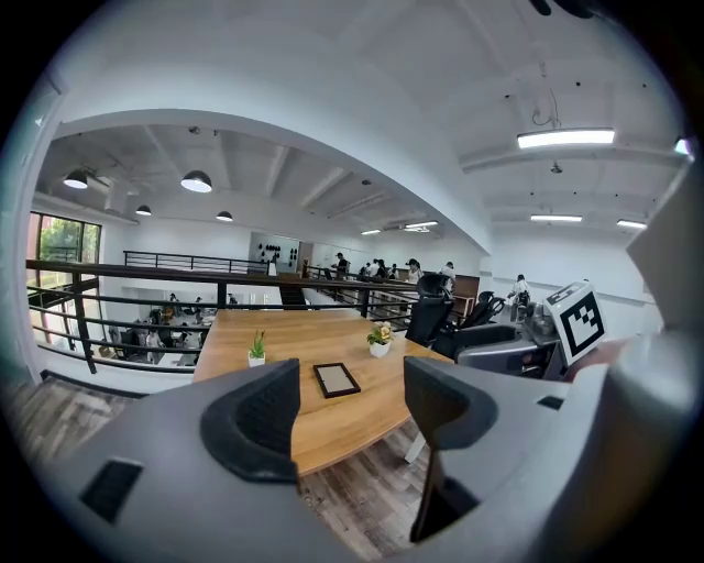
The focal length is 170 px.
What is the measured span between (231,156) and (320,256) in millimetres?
3817

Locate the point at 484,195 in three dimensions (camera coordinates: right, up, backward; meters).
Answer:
(3.100, 2.019, -3.049)

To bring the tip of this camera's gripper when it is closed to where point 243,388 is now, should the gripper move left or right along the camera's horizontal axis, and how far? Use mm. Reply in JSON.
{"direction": "left", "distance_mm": 49}

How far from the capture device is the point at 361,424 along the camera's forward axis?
32.1 cm

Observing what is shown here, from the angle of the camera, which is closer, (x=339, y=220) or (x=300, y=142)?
(x=300, y=142)

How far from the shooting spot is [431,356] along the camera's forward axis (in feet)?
2.358

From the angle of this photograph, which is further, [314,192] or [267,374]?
[314,192]

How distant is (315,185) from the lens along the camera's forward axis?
4.314 metres

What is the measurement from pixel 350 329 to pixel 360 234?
17.058 ft

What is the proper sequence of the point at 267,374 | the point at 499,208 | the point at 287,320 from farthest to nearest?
the point at 499,208 > the point at 287,320 > the point at 267,374

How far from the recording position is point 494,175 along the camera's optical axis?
234.9 cm

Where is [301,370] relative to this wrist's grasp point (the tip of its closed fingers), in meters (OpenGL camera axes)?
(-0.180, -0.250, -0.401)

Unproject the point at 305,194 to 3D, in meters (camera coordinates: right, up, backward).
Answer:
(-1.515, 2.773, -4.849)

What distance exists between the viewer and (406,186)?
67.94 inches

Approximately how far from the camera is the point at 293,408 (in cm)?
7.4

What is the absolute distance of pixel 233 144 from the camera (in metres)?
2.431

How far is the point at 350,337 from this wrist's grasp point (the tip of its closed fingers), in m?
0.783

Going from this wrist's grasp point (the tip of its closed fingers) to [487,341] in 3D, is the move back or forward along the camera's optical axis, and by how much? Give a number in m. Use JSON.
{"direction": "forward", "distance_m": 0.104}

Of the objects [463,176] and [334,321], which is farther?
[463,176]

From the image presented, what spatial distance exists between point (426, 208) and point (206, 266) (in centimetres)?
609.7

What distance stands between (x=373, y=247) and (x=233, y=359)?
5562mm

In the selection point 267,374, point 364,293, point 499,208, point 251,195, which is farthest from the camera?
point 251,195

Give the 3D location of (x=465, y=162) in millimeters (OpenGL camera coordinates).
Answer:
(2105, 2214, -2347)

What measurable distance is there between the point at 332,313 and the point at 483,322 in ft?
4.695

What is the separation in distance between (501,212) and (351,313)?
16.546 ft

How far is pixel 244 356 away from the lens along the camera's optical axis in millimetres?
502

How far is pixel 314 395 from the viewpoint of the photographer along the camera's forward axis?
0.403 m
